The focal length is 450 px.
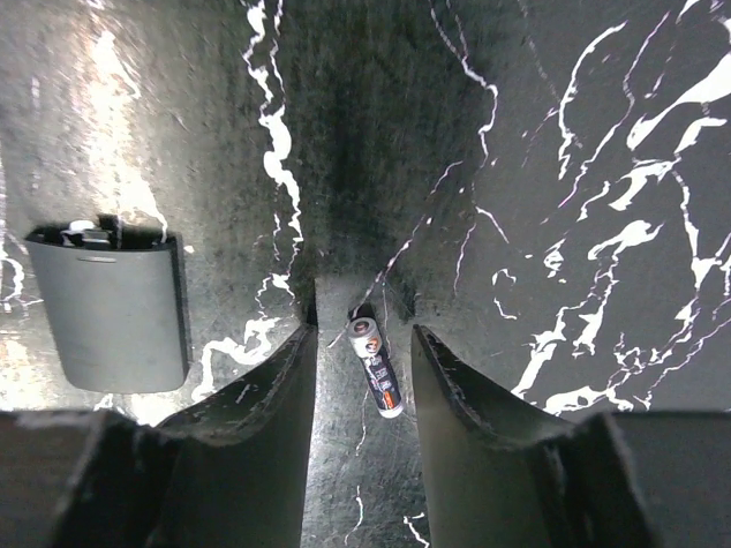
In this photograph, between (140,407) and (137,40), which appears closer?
(137,40)

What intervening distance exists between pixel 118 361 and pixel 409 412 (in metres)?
0.108

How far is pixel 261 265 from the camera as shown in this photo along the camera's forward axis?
13.7cm

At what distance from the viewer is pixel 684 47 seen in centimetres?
11.5

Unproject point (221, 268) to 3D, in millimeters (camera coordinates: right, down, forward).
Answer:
(-43, -2, 137)

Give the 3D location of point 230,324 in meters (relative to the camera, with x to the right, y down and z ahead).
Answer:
(-0.044, 0.017, 0.149)

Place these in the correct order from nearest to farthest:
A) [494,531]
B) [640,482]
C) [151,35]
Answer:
[640,482] → [494,531] → [151,35]

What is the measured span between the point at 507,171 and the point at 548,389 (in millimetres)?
99

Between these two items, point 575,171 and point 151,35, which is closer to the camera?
point 151,35

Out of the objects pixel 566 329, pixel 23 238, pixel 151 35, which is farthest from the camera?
pixel 566 329

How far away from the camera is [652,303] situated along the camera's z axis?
16.2 centimetres

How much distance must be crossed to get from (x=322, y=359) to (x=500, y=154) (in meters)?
0.090

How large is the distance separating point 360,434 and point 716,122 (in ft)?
0.527

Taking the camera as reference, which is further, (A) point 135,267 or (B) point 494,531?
(A) point 135,267

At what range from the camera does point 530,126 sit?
122 millimetres

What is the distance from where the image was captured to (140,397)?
16.3 centimetres

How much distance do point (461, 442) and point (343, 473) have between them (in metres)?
0.148

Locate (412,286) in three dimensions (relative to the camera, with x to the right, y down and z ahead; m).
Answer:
(0.015, 0.004, 0.147)

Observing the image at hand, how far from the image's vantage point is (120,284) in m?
0.131

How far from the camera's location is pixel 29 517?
0.099 ft

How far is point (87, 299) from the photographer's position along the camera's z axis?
0.132 metres

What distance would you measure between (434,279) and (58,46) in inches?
4.52

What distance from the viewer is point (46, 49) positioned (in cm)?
10.2
